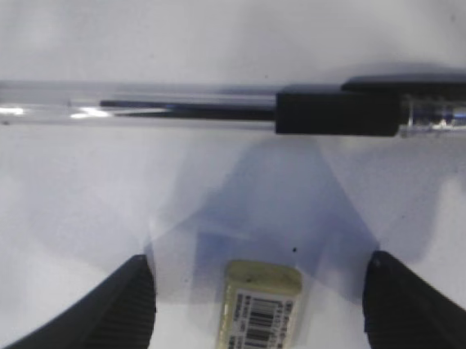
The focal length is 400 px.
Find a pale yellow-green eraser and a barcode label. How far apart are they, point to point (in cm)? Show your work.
Pale yellow-green eraser: at (262, 290), depth ≈ 11.1 cm
Barcode label: at (261, 320), depth ≈ 11.4 cm
Offset in the image plane ≈ 0.9 cm
Depth offset = 11.4 - 11.1 = 0.3 cm
Straight-line distance = sqrt(offset in the image plane^2 + depth offset^2) = sqrt(0.9^2 + 0.3^2) = 0.9 cm
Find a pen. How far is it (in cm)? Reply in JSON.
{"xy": [406, 109], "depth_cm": 9.7}
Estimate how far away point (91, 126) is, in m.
0.11
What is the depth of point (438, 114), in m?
0.10
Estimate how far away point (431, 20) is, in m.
0.10
